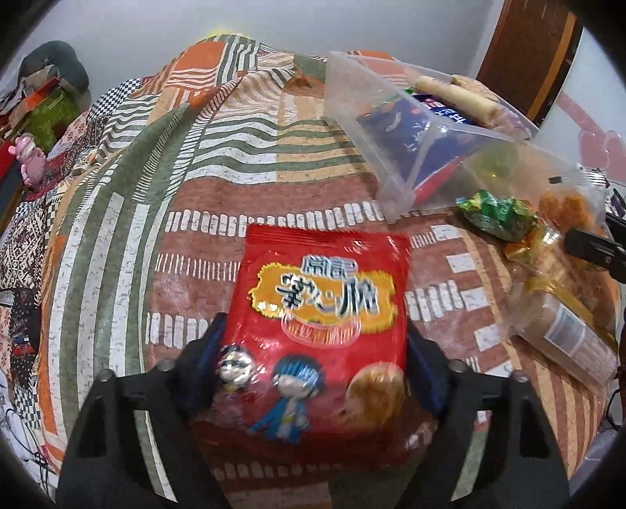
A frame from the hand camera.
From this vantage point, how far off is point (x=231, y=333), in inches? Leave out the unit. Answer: 3.6
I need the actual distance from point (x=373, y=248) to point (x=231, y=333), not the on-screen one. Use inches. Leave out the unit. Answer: 3.1
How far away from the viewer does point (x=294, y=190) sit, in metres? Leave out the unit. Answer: 0.172
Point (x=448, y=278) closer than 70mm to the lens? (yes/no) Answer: No
